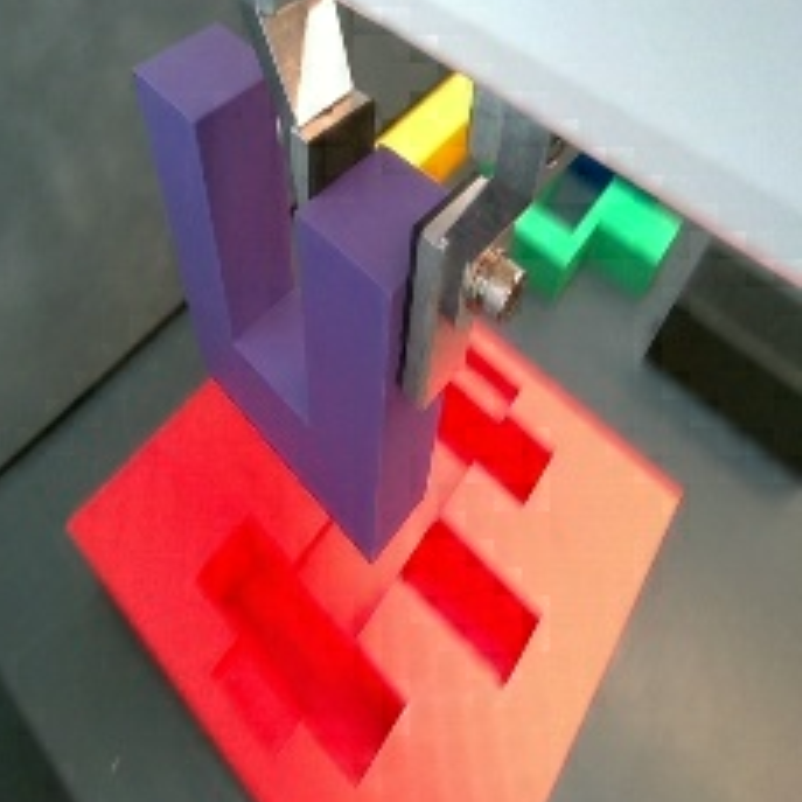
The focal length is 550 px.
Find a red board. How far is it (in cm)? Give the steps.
Location: (422, 709)
Edge pixels: (228, 759), (580, 407)
Size in pixels = √((580 - 228)² + (759 - 407)²) = 498 px
True size ≈ 23.4 cm
Distance = focal length × true size / size in pixels = 550 × 23.4 / 498 = 25.8 cm
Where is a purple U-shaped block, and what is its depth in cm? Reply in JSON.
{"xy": [313, 358], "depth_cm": 15.8}
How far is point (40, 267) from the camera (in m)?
0.346
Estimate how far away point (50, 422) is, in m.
0.354
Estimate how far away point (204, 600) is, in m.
0.258
